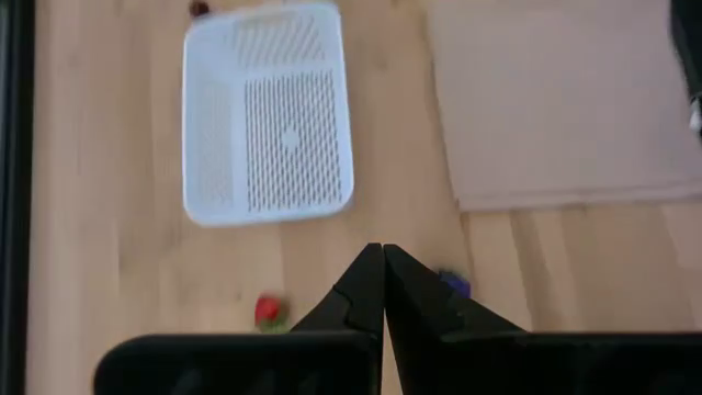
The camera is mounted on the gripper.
Q1. Which is more close to camera, the spot at pixel 52,145 or the spot at pixel 473,182?
A1. The spot at pixel 473,182.

Q2. camera to the spot at pixel 269,275 longer than camera to the spot at pixel 83,33?
A2. No.

Q3. Which has the lower depth value, the spot at pixel 158,49 or the spot at pixel 538,46?
A3. The spot at pixel 538,46.

Q4. How far do you reckon the spot at pixel 83,33 is from the spot at pixel 158,49?
A4. 10.9 cm.

Q5. How far do you reckon the spot at pixel 269,275 is from the spot at pixel 473,182?
A5. 23.0 cm.

